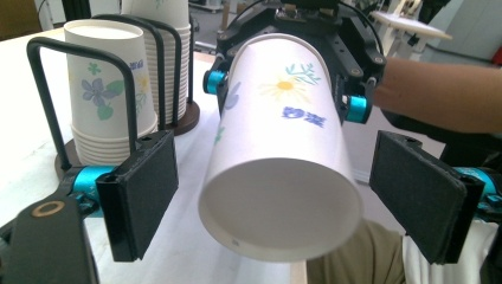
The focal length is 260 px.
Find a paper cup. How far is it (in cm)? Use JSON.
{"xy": [280, 200], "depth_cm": 8.3}
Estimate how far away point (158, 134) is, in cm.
9.9
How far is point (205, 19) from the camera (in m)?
3.613
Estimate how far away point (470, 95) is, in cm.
30.5
